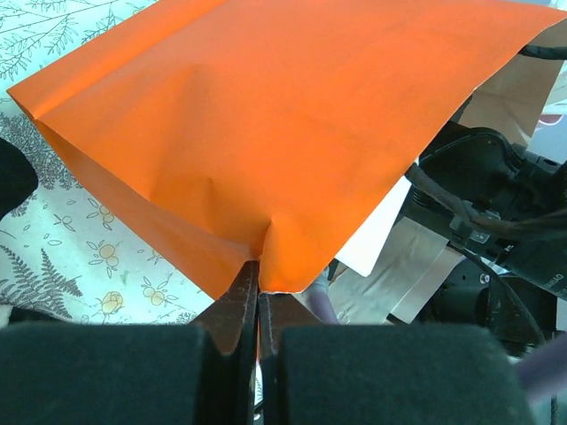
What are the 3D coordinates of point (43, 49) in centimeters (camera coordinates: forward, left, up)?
(31.8, 20.7, 14.1)

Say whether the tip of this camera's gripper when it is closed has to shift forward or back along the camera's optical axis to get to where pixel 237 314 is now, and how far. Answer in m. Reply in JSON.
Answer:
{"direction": "back", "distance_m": 0.061}

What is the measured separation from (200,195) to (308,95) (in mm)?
65

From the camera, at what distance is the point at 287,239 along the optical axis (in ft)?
0.43

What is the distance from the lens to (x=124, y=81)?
19.3 centimetres

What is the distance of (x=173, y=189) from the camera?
0.15 metres

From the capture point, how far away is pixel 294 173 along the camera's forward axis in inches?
5.74

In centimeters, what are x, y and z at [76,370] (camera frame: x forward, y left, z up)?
(3.0, 1.7, -1.3)

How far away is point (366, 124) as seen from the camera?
156 millimetres

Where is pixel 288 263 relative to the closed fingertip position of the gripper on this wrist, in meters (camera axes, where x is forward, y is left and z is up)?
(-0.021, -0.010, 0.003)

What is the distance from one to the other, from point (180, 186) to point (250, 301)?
2.88 inches

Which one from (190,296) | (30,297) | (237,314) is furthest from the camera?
(190,296)

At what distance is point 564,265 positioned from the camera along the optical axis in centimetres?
16.9

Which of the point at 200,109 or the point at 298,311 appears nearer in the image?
the point at 298,311

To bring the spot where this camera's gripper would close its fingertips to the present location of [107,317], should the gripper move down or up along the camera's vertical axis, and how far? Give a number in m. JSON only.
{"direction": "down", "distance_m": 0.069}

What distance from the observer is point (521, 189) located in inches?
7.06

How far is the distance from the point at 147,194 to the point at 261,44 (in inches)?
3.77

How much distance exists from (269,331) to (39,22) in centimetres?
37.1

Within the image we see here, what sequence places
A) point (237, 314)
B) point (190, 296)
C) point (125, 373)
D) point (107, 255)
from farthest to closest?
point (190, 296)
point (107, 255)
point (237, 314)
point (125, 373)

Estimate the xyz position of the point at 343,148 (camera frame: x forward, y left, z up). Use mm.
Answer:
(151, -23, 25)

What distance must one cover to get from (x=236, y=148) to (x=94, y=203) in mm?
223

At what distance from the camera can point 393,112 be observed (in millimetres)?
158

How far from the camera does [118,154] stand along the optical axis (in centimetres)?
16.7

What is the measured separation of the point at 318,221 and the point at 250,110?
0.202ft

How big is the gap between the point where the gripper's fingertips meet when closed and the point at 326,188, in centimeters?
3.9

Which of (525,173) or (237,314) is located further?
(525,173)

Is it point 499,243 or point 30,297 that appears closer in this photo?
point 499,243
